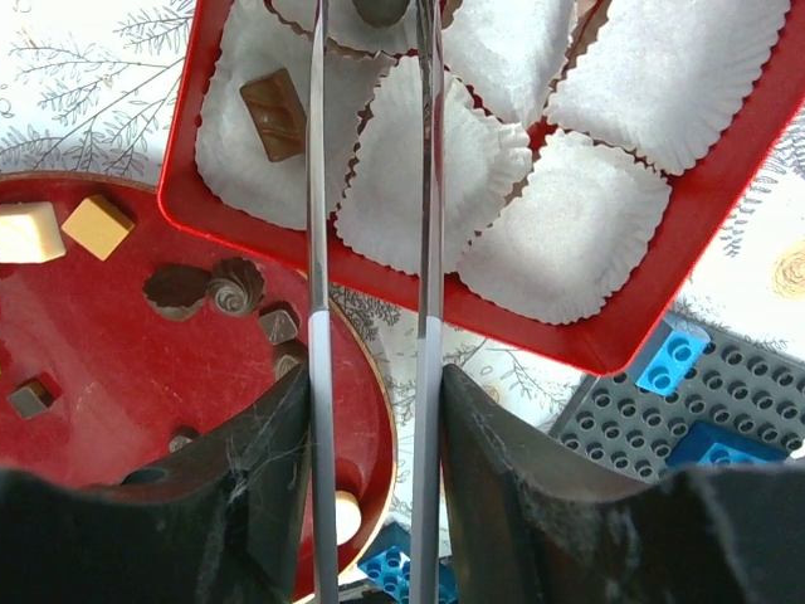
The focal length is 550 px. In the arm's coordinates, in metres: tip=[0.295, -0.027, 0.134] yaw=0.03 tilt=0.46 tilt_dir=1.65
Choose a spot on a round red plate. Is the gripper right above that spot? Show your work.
Round red plate: pixel (145, 374)
Spot straight below the gripper: (384, 251)
Offset right in the picture: about -0.133 m
Offset up in the picture: about -0.076 m
Picture right, in the arm's axes = (cos(yaw), sin(yaw)) = (cos(0.03), sin(0.03)) = (1.000, 0.030)
Picture up, in the arm's axes = (-sin(yaw), cos(yaw)) = (-0.030, 1.000)
Move = offset right * picture right + offset up * picture up = -0.133 * (1.000, 0.030) + (-0.076) * (-0.030, 1.000) = (-0.131, -0.080) m
Target = tip + move = (0.295, -0.027) + (-0.131, -0.080) = (0.164, -0.107) m
Length of the move = sqrt((-0.131)^2 + (-0.080)^2) = 0.153 m
Lined up (within 0.02 m)? 0.153 >= 0.02, so no
